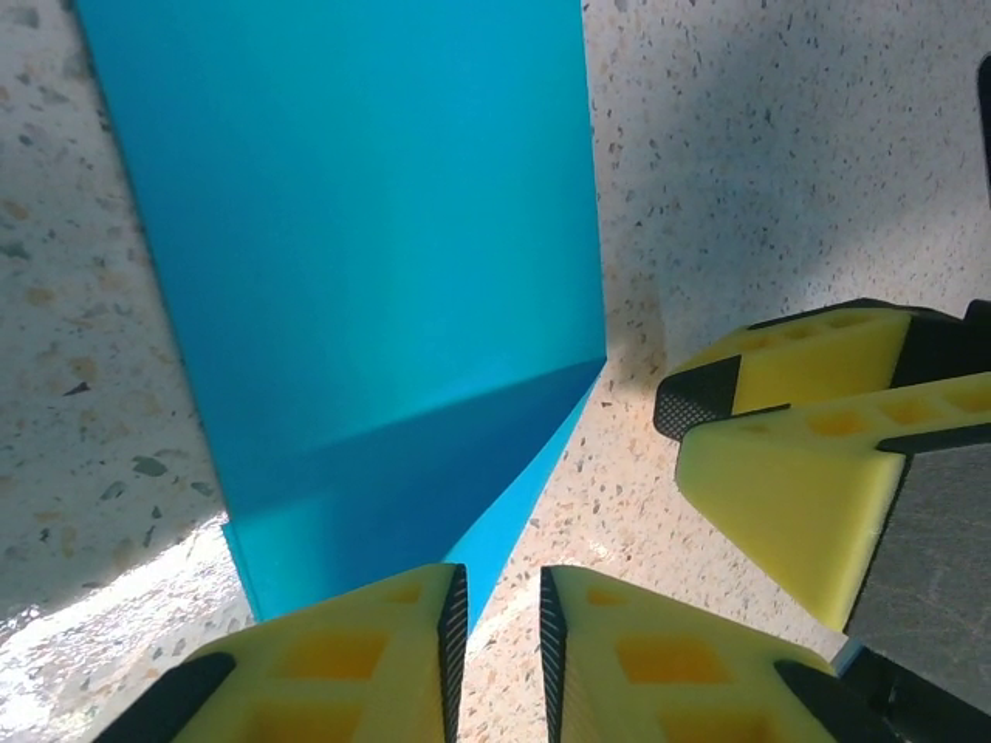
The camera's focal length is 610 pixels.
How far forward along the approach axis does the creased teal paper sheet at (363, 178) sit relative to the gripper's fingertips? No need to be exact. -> I'd say 4 cm.
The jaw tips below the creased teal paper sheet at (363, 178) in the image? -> Yes.
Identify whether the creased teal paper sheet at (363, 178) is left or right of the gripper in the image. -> Left, no doubt.
